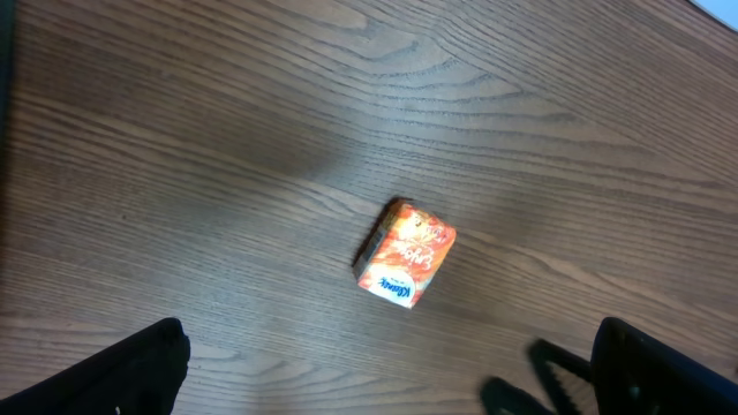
Query: Can you estimate how wide the orange packet actually is (m)?
Result: roughly 0.057 metres
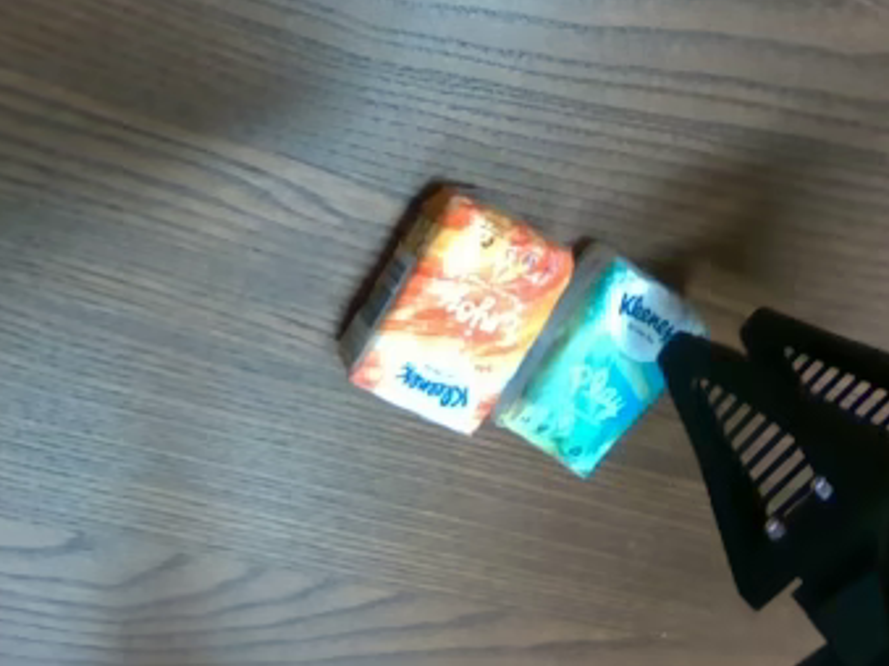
Query: Can you estimate how wide the green packet at (x=588, y=384) actually is (m)?
Result: roughly 0.047 metres
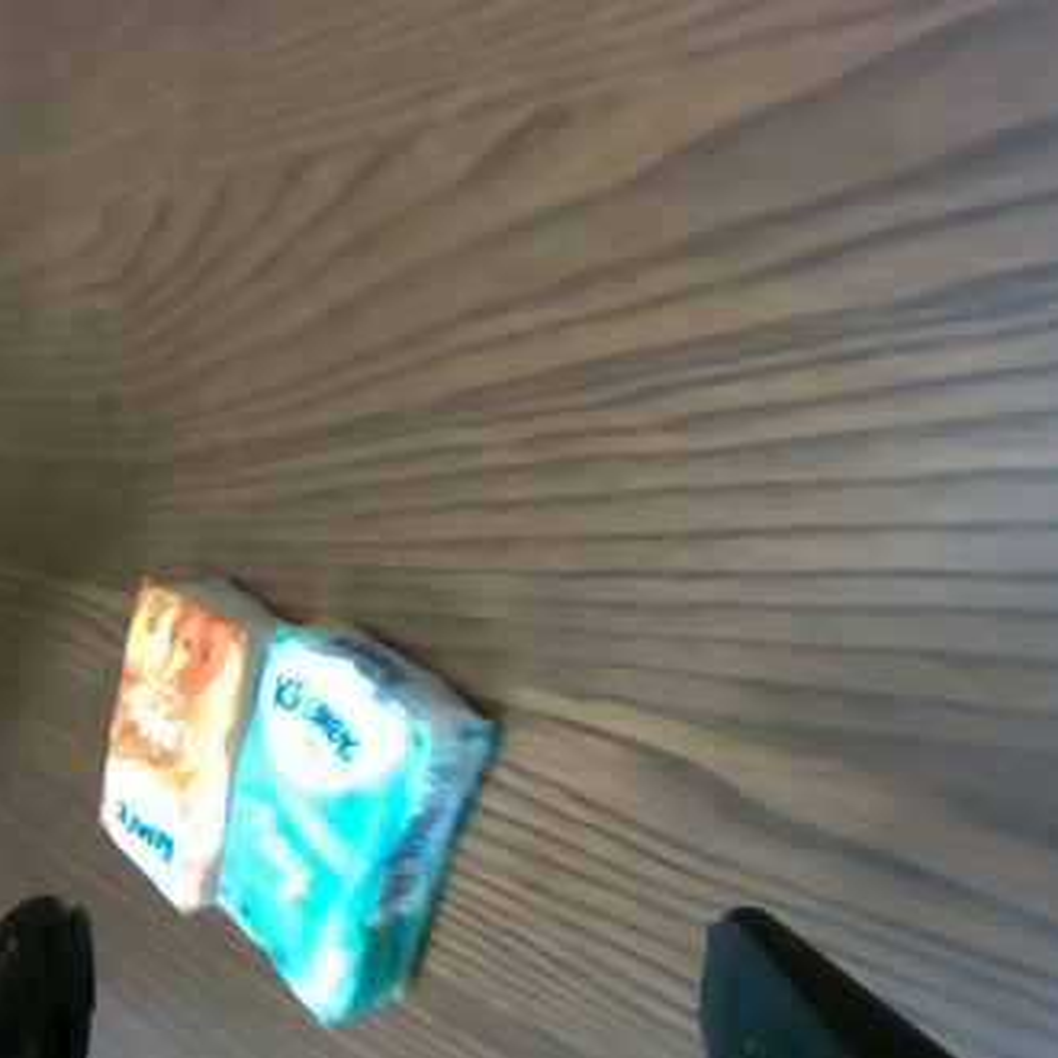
Query: Can you estimate how wide the teal packet actually is (m)?
Result: roughly 0.051 metres
